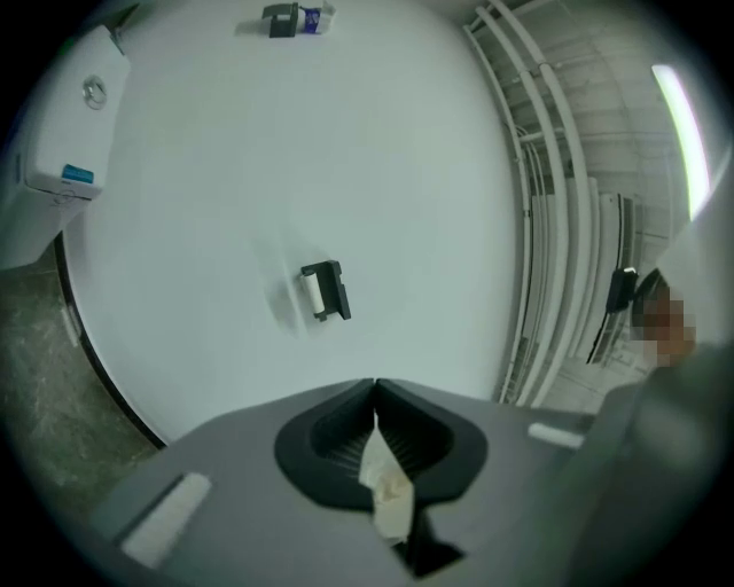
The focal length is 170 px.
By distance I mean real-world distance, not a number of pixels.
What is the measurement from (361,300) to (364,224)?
24.6 cm

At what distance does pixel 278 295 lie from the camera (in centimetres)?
47.1

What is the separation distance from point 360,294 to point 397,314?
0.551ft

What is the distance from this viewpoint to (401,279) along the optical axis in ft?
1.974

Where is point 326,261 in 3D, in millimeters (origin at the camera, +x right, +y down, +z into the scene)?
(-121, -92, 491)

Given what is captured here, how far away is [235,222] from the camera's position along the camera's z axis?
38.7cm

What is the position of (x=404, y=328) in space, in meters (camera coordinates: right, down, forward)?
(0.140, 0.137, 0.656)

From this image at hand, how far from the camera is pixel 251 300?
1.462 feet

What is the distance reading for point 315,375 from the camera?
22.40 inches

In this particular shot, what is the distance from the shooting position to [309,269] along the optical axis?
44.6cm

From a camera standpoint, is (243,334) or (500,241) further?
(500,241)

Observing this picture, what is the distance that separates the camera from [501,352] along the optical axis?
1130mm

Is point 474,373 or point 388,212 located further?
point 474,373

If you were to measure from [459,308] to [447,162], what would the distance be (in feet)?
2.149

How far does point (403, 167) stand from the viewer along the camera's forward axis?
20.37 inches

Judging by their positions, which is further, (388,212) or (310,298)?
(388,212)

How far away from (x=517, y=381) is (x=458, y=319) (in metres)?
1.358
